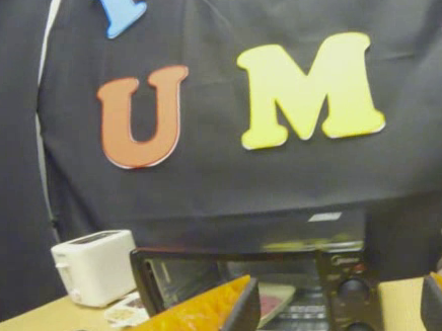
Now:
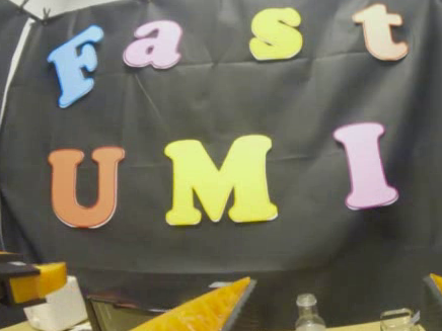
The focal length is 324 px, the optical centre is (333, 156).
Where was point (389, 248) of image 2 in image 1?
out of view
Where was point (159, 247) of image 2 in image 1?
[236, 179]
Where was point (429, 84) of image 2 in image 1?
out of view
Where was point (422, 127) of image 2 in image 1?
out of view
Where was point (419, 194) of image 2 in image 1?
out of view
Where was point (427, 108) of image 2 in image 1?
out of view
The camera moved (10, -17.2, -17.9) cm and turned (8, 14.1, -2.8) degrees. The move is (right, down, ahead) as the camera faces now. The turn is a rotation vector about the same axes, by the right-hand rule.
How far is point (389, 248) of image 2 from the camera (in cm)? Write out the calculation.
Match in image 1: out of view, so can't triangulate
Depth ≈ 95.0 cm
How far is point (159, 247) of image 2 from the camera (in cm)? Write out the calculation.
Match in image 1: (236, 179)
Lens distortion: too large to triangulate
Depth ≈ 81.3 cm
